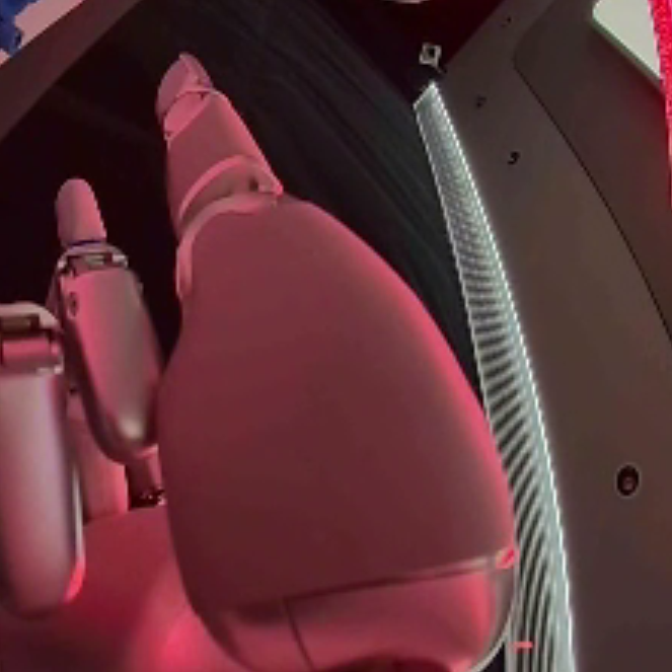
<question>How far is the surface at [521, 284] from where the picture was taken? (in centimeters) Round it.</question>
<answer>184 cm</answer>
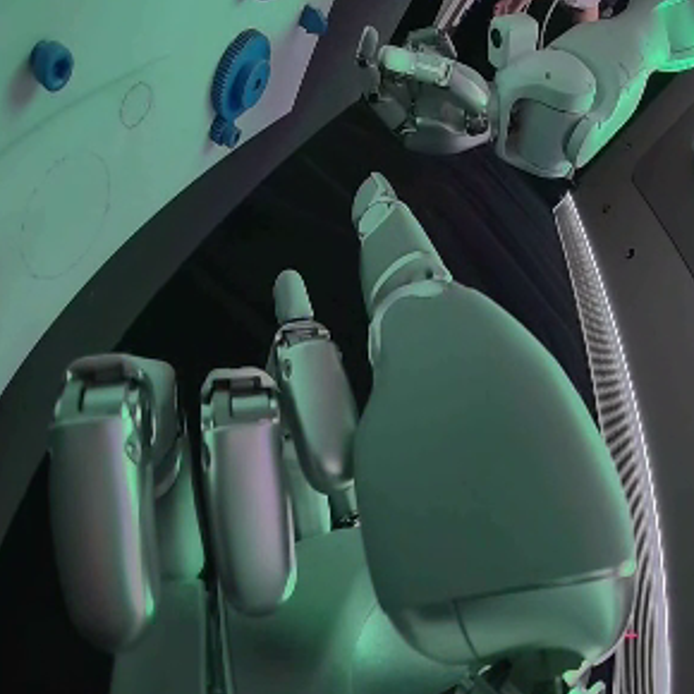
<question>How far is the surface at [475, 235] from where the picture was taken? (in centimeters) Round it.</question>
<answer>139 cm</answer>
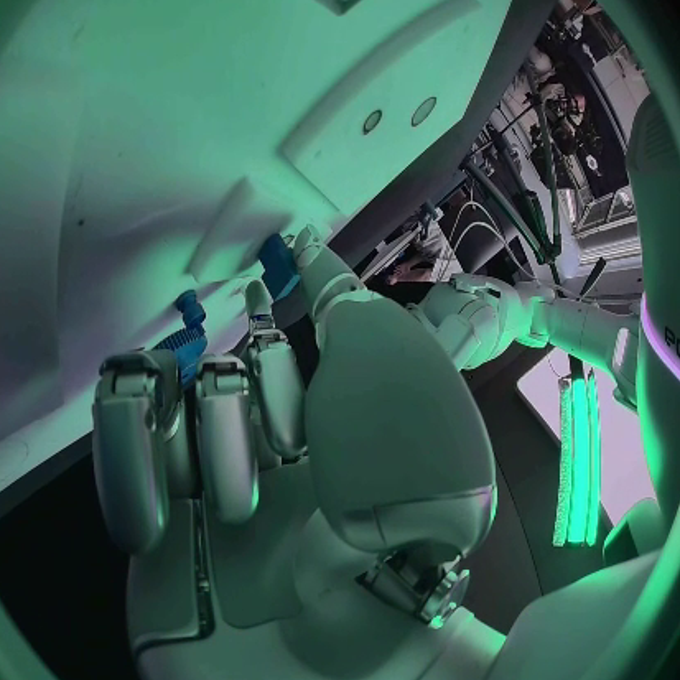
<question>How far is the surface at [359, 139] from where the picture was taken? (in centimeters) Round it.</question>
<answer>10 cm</answer>
